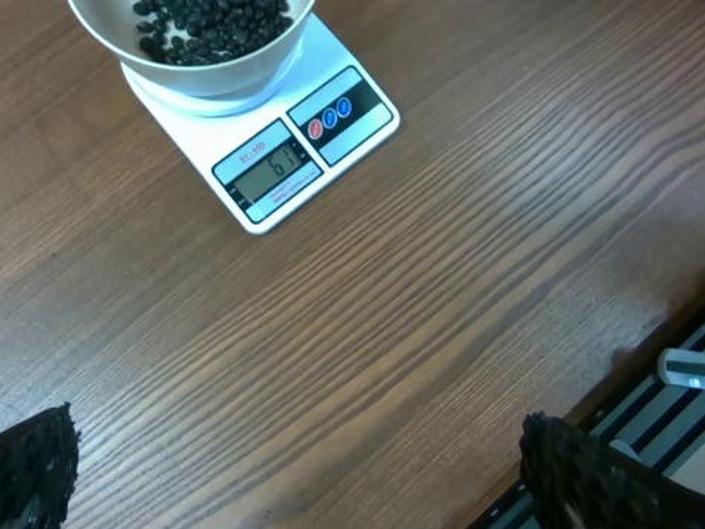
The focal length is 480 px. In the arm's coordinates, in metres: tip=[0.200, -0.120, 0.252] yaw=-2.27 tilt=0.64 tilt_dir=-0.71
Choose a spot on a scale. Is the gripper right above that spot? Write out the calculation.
Scale: at (281, 164)
Where the gripper would land: (306, 378)
Offset right in the picture ≈ -0.020 m
Offset up in the picture ≈ 0.158 m
Picture right, in the arm's axes = (cos(yaw), sin(yaw)) = (cos(-2.27), sin(-2.27)) = (-0.644, -0.765)
Picture up, in the arm's axes = (-sin(yaw), cos(yaw)) = (0.765, -0.644)
Move = offset right · picture right + offset up · picture up = -0.020 · (-0.644, -0.765) + 0.158 · (0.765, -0.644) = (0.134, -0.086) m
Target = tip + move = (0.200, -0.120) + (0.134, -0.086) = (0.334, -0.206) m
Length of the move = √(0.134² + (-0.086)²) = 0.159 m
Lined up (within 0.02 m)? 0.159 ≥ 0.02, so no
